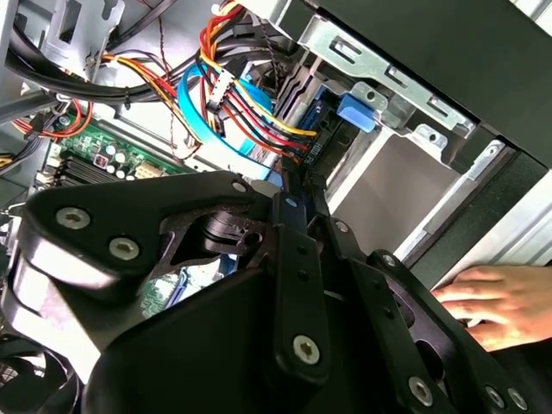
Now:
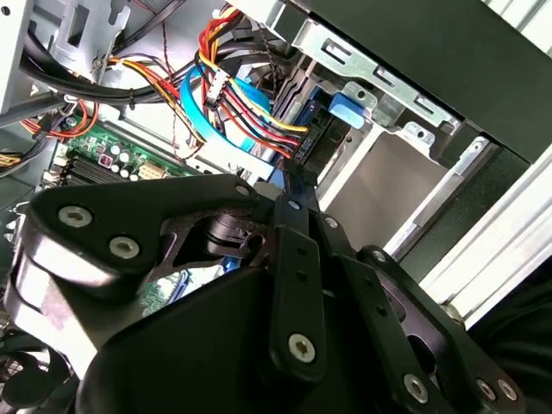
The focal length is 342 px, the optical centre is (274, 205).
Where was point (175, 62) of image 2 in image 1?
[172, 59]
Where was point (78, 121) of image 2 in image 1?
[72, 120]
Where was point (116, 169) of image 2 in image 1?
[111, 170]
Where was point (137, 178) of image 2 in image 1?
[133, 178]
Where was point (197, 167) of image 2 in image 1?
[195, 168]
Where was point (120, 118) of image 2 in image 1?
[115, 117]
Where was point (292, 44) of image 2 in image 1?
[298, 41]
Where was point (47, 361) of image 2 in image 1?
[42, 366]
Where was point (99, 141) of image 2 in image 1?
[94, 141]
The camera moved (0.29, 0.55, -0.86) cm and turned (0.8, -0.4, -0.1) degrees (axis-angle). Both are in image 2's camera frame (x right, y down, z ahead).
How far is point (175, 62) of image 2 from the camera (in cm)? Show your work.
Match in image 1: (172, 59)
Lens distortion: small
Corrected for the turn = (172, 59) rotated by (-0.8, 0.4, 0.1) degrees = (175, 65)
Parallax in y = 65 − 62 = 3 px, too small to triangulate
Depth by eye ≈ 28.6 cm
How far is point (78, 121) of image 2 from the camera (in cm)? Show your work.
Match in image 1: (72, 120)
Lens distortion: small
Corrected for the turn = (72, 120) rotated by (-0.8, 0.4, 0.1) degrees = (76, 125)
Parallax in y = 125 − 121 = 4 px, too small to triangulate
Depth by eye ≈ 29.7 cm
